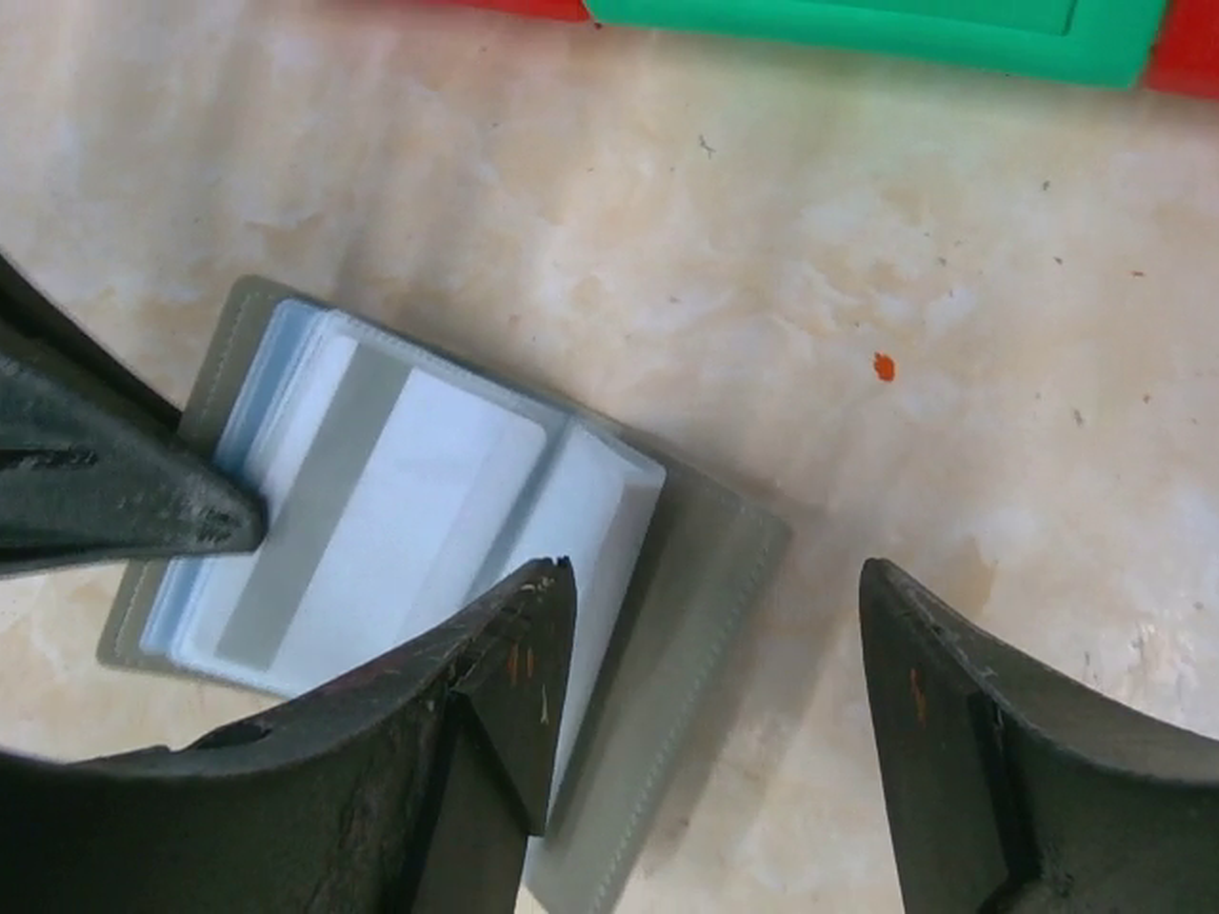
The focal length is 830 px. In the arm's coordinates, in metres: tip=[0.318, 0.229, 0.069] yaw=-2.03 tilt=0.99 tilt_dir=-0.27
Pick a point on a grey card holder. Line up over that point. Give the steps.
Grey card holder: at (717, 541)
Where the gripper would land: (772, 566)
Offset right in the picture ≈ -0.014 m
Offset up in the picture ≈ 0.006 m
Picture right, in the arm's axes = (cos(yaw), sin(yaw)) = (cos(-2.03), sin(-2.03)) = (-0.443, -0.896)
Picture up, in the arm's axes = (-sin(yaw), cos(yaw)) = (0.896, -0.443)
Move = offset right × picture right + offset up × picture up = -0.014 × (-0.443, -0.896) + 0.006 × (0.896, -0.443) = (0.012, 0.010) m
New position = tip + move = (0.318, 0.229) + (0.012, 0.010) = (0.330, 0.239) m
Length of the move = √(0.012² + 0.010²) = 0.016 m
Lined up before moving (within 0.02 m)? 0.016 < 0.02, so yes
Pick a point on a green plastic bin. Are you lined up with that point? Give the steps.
Green plastic bin: at (1054, 39)
Where the gripper would land: (772, 566)
Offset right in the picture ≈ 0.064 m
Offset up in the picture ≈ 0.104 m
Picture right, in the arm's axes = (cos(yaw), sin(yaw)) = (cos(-2.03), sin(-2.03)) = (-0.443, -0.896)
Picture up, in the arm's axes = (-sin(yaw), cos(yaw)) = (0.896, -0.443)
Move = offset right × picture right + offset up × picture up = 0.064 × (-0.443, -0.896) + 0.104 × (0.896, -0.443) = (0.065, -0.103) m
New position = tip + move = (0.318, 0.229) + (0.065, -0.103) = (0.383, 0.126) m
Length of the move = √(0.065² + (-0.103)²) = 0.122 m
Lined up (within 0.02 m)? 0.122 ≥ 0.02, so no
